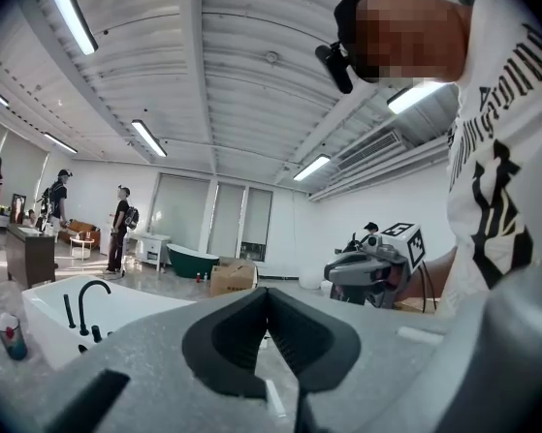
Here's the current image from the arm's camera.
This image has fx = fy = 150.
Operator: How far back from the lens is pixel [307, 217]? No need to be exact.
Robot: 4.7 m
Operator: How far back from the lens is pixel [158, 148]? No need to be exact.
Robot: 2.3 m
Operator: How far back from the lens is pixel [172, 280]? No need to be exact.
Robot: 2.6 m
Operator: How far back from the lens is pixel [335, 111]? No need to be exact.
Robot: 1.6 m
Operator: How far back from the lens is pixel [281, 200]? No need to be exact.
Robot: 4.5 m
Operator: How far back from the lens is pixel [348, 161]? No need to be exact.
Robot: 2.5 m
